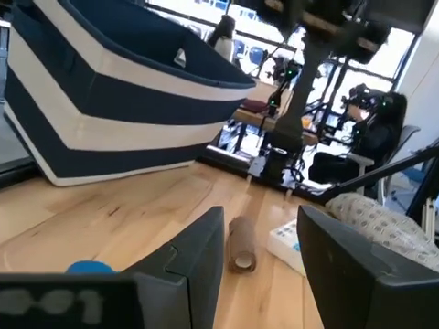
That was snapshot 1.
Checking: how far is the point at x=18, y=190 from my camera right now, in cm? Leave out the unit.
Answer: 45.3
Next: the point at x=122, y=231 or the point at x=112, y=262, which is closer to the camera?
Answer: point at x=112, y=262
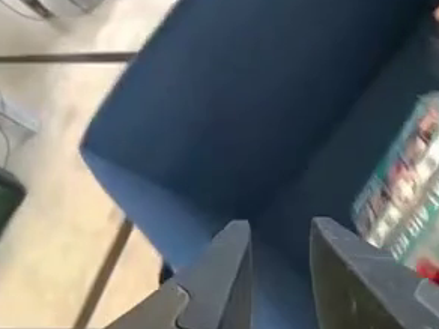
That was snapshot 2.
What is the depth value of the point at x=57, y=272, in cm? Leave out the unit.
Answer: 233.3
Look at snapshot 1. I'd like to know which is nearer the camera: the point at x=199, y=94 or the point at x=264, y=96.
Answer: point at x=199, y=94
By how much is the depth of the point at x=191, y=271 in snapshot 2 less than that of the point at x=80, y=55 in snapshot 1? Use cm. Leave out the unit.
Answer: 24.7
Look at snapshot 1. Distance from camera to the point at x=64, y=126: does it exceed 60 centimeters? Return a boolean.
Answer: False
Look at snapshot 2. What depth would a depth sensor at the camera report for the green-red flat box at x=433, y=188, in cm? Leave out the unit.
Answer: 39.1
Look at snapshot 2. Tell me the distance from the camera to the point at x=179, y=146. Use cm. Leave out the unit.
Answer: 43.3
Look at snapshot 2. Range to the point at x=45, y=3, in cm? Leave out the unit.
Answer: 397.5
